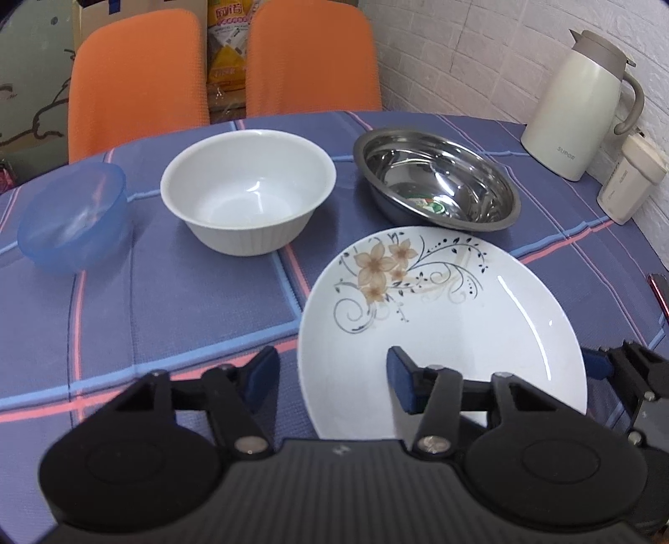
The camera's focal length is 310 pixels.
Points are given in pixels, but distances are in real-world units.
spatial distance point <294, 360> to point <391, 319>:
6.1 cm
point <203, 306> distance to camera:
17.1 cm
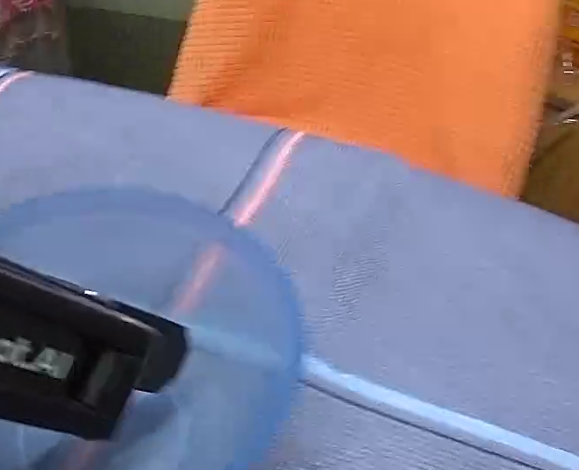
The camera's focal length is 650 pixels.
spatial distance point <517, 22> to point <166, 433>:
54.9 cm
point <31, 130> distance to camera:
24.2 cm
